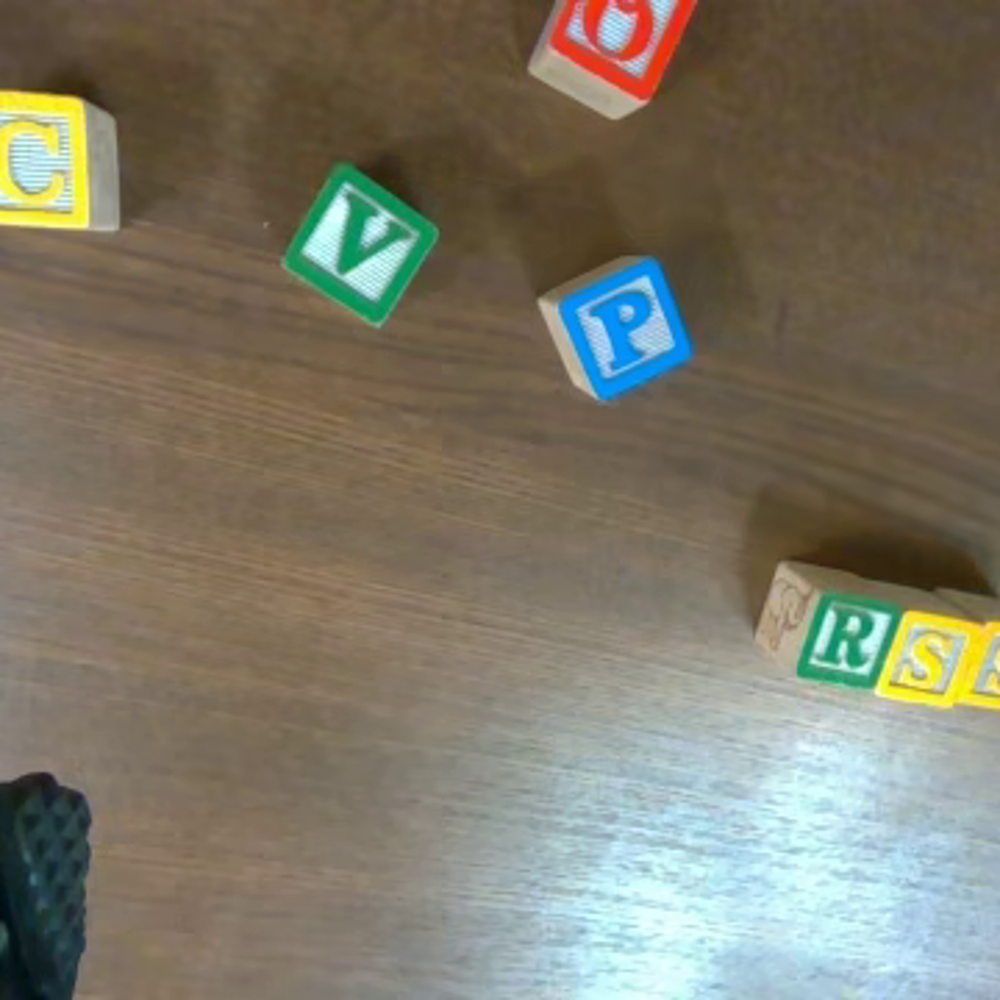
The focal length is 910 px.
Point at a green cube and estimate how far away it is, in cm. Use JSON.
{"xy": [359, 248], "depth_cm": 22.9}
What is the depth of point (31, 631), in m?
0.270
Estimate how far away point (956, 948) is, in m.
0.367
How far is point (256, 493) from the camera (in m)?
0.271
